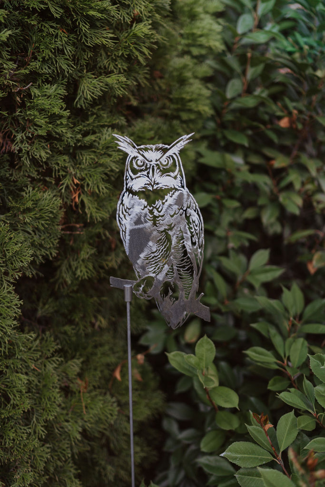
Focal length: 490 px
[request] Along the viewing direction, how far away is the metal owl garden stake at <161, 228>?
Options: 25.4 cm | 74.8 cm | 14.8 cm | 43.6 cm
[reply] 74.8 cm
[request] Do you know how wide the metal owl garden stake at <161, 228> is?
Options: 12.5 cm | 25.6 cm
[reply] 12.5 cm
